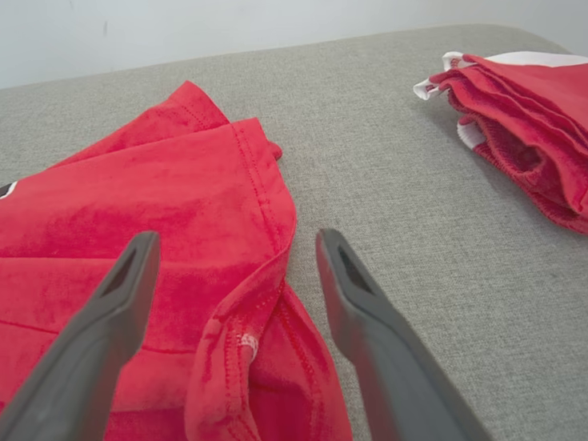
Out of the surface at x=516, y=403 and the surface at x=474, y=274, closest to the camera is the surface at x=516, y=403.
From the viewpoint of this photo, the surface at x=578, y=242 is 207 mm away.
Out of the surface at x=380, y=114 and the surface at x=193, y=179, closest to the camera is the surface at x=193, y=179.
Out of the surface at x=106, y=346 and the surface at x=515, y=436, closest to the camera is the surface at x=106, y=346.
